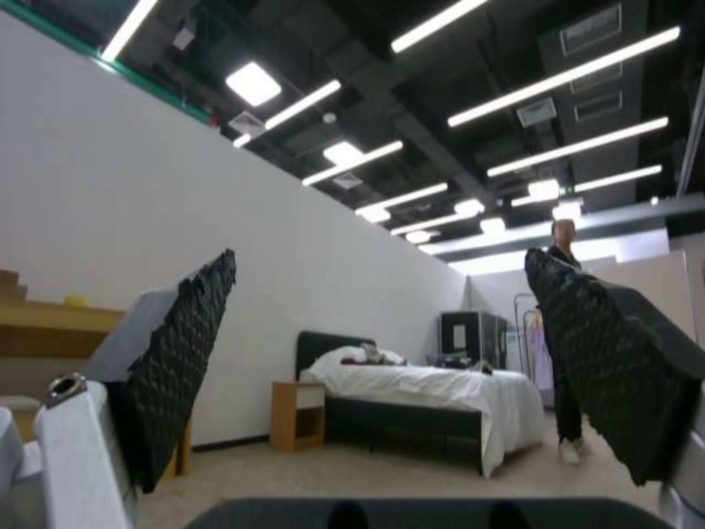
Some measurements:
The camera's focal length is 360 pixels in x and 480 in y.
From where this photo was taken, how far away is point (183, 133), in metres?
Around 2.976 m.
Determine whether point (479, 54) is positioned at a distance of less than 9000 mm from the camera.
Yep
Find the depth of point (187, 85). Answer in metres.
I'd say 5.249 m.
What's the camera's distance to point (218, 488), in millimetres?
2120 mm.
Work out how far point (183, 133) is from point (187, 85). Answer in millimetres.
Looks like 2753 mm.
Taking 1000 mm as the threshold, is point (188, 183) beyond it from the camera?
Yep
